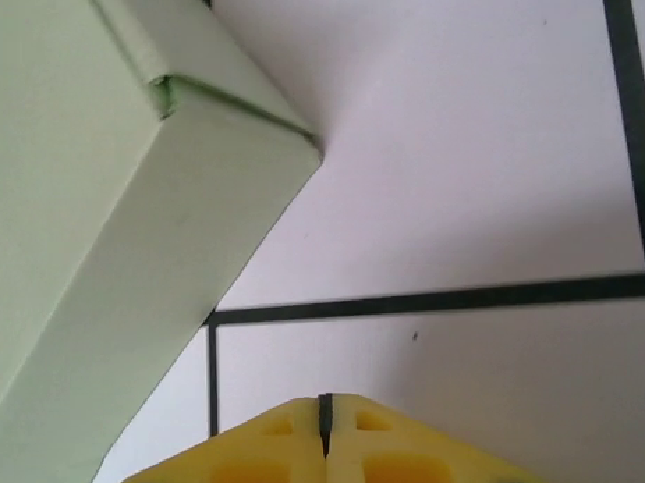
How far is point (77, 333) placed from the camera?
120 millimetres

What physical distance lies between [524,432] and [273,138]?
0.230ft

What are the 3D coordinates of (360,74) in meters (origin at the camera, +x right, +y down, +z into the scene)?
(0.008, -0.036, 0.118)

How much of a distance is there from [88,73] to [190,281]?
1.98 inches

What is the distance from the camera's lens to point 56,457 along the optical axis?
15.0 centimetres

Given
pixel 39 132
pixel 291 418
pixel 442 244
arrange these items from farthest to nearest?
pixel 39 132 → pixel 442 244 → pixel 291 418

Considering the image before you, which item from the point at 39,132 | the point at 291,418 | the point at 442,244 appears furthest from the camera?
the point at 39,132

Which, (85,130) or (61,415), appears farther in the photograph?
(61,415)

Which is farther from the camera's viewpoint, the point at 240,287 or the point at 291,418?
the point at 240,287

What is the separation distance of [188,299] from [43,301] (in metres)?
0.031

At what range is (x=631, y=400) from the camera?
81 millimetres

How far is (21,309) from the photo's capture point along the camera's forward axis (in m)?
0.123

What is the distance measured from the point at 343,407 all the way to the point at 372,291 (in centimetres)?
3.1

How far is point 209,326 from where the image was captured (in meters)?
0.141

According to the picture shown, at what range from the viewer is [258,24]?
14.0 cm

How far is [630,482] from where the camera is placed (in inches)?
3.14

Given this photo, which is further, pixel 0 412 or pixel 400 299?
pixel 0 412

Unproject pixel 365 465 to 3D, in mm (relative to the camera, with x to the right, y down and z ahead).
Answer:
(5, 28, 70)

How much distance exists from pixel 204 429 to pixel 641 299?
103 mm

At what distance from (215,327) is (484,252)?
7.3 cm

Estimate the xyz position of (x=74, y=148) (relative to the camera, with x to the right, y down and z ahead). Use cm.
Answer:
(-5.2, -2.0, 11.4)

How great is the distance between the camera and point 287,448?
0.072 m

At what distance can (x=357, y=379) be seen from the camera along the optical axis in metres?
0.111
